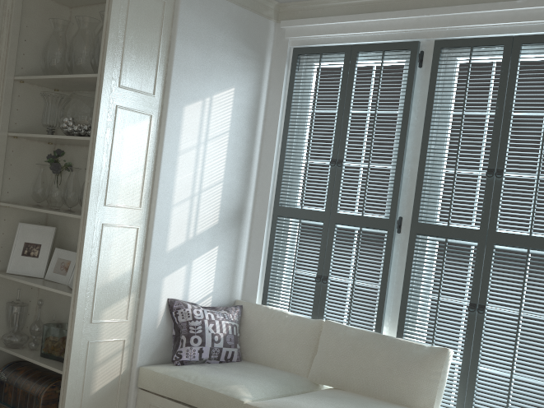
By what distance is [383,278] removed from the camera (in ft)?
12.8

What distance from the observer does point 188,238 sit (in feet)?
13.7

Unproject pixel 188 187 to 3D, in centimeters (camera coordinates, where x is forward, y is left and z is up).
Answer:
(415, 47, 9)

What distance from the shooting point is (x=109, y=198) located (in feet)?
12.4

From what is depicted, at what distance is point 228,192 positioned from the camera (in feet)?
14.4

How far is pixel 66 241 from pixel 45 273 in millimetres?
279

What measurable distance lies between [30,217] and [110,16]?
145 cm

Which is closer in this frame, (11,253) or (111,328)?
(111,328)

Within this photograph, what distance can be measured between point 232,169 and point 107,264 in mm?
1002

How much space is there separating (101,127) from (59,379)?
138 centimetres

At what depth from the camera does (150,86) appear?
3927 mm

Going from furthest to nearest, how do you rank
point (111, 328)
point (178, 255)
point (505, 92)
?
point (178, 255) > point (111, 328) > point (505, 92)

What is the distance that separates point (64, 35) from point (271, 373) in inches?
90.0

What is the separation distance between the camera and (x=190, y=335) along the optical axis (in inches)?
159

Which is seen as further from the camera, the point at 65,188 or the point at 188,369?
the point at 65,188

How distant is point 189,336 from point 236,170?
1.04m

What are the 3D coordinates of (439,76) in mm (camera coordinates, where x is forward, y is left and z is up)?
(3811, -872, 663)

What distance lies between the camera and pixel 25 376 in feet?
13.3

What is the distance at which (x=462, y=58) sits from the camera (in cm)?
383

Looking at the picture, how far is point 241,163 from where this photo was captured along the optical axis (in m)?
4.46

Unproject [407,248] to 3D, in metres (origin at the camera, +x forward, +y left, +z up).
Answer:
(3.83, -0.72, -0.23)

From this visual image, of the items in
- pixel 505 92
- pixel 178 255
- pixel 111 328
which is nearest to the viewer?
pixel 505 92

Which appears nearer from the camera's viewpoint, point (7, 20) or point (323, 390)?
point (323, 390)
